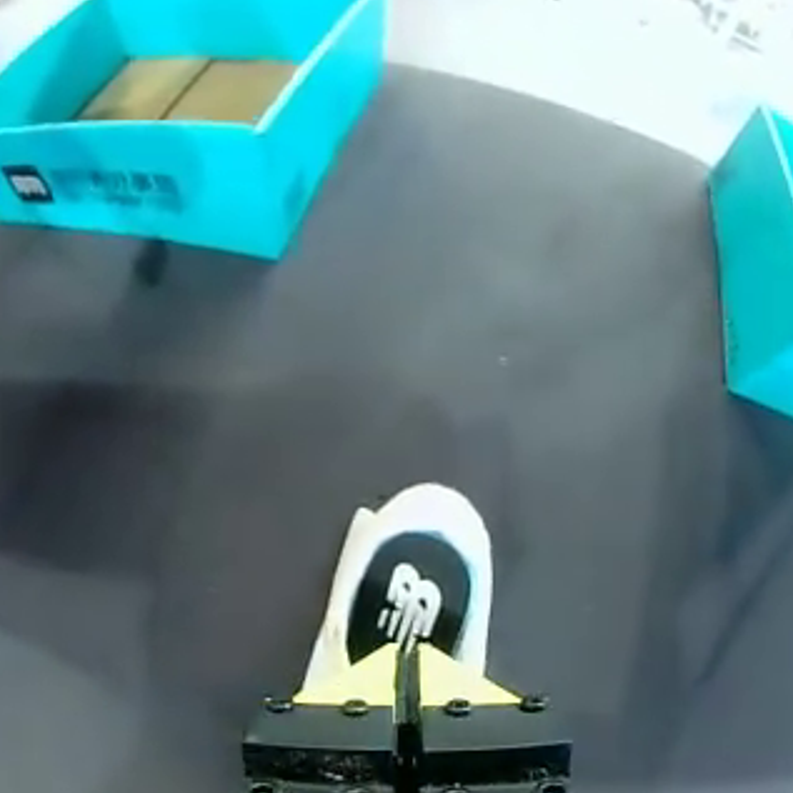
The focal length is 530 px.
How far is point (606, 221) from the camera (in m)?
0.455
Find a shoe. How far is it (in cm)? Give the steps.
Pixel: (414, 576)
Edges: (330, 591), (492, 573)
Apparent span = √((492 − 330)² + (591 − 573)²) = 163 px
Physical span ≈ 8.5 cm
Distance = focal length × physical span ÷ apparent span = 530 × 8.5 ÷ 163 = 27.6 cm
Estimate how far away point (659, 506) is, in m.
0.379
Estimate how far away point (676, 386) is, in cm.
41.0
